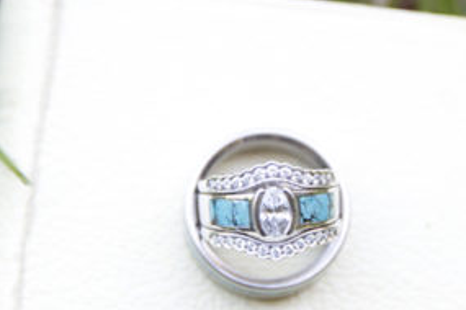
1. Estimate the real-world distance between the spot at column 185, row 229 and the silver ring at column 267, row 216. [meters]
Close to 0.013 meters.
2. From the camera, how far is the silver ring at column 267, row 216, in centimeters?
I'd estimate 29.1 centimeters.
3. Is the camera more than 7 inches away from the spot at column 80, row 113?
yes
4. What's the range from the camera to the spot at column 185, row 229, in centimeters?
It's roughly 29.8 centimeters from the lens.
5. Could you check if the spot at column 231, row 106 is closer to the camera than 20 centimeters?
no
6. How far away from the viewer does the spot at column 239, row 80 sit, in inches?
11.9 inches from the camera.
